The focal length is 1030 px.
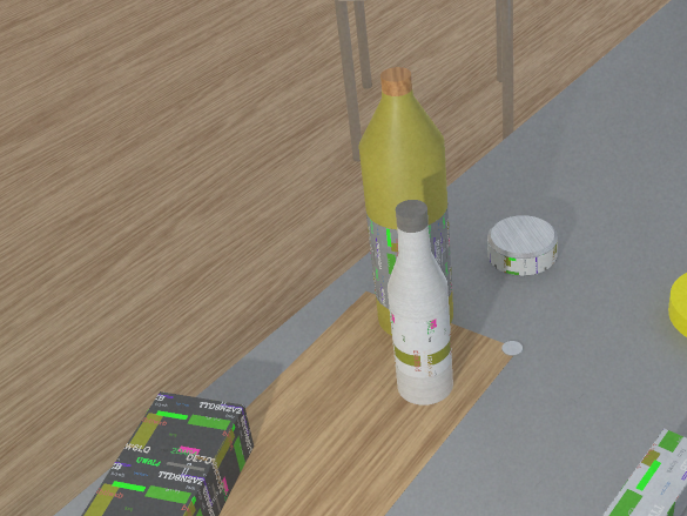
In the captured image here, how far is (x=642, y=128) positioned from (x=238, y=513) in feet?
2.72

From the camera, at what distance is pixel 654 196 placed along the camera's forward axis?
1.33 metres

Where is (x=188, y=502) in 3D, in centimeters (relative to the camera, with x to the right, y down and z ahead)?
(-13.9, 21.9, 93.6)

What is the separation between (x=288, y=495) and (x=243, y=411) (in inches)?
3.64

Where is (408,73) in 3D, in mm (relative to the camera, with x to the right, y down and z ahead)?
(63, -180, 1009)

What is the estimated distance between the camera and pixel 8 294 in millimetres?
2336

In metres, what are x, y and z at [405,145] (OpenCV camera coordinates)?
(0.062, -0.111, 1.019)

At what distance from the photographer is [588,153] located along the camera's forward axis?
143.0 cm

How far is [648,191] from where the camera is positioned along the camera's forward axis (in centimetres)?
134.4

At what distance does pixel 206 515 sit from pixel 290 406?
0.567ft

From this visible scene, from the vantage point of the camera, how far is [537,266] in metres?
1.22

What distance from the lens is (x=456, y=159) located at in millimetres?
2586

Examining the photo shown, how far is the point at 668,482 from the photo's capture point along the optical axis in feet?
3.01

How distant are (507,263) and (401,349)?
0.24m

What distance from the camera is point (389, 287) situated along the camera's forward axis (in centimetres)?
101.8

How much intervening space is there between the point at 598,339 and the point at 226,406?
0.42 meters

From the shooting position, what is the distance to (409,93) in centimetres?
101.1
